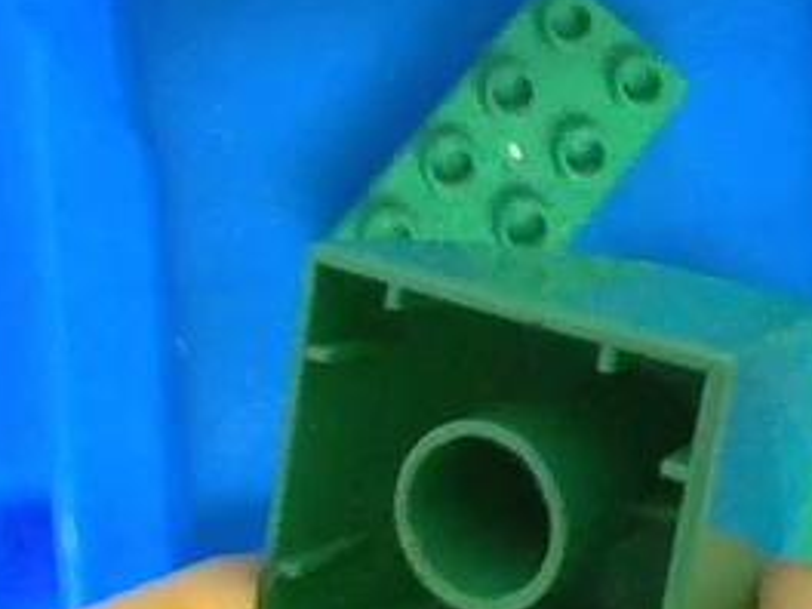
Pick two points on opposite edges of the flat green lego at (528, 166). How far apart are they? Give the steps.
True span ≈ 3.2 cm
Edges: (446, 98), (590, 218)
Apparent span = sqrt((590 - 446)^2 + (218 - 98)^2) = 187 px
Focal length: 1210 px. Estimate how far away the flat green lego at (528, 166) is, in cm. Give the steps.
Distance = focal length * true span / apparent span = 1210 * 3.2 / 187 = 20.7 cm
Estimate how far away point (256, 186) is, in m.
0.22
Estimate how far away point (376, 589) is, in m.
0.10
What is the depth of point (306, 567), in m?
0.09
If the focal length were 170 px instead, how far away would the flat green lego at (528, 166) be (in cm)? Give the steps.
Distance = focal length * true span / apparent span = 170 * 3.2 / 187 = 2.9 cm
